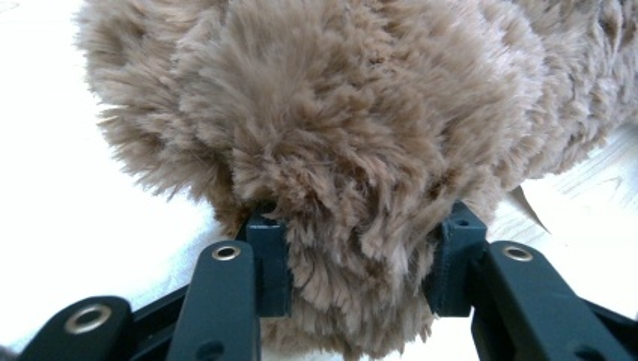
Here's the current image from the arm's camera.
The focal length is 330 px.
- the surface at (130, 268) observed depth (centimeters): 14.0
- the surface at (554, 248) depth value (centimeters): 19.5
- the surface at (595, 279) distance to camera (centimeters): 19.1
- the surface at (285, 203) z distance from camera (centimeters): 8.2
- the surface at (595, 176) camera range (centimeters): 23.5
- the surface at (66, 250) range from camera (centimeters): 13.8
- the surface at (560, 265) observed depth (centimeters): 19.0
